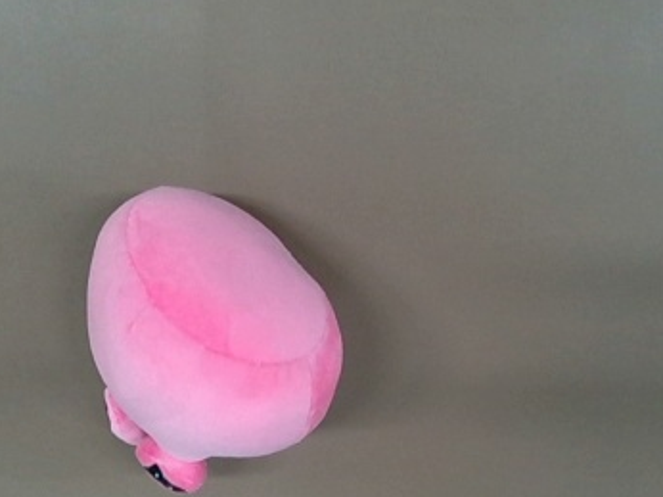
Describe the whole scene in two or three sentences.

A plump, soft-looking object in shades of pink lies on a plain grey-brown surface. Small pink parts stick out at its lower left, one of them with a dark patch. The rest of the surface is empty.

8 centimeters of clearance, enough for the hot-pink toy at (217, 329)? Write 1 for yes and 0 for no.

0

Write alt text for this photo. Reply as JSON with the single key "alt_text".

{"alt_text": "A rounded pink plush object lying on a plain grey-brown surface"}

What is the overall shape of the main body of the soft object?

Its main body is plump and rounded, a bit like an egg.

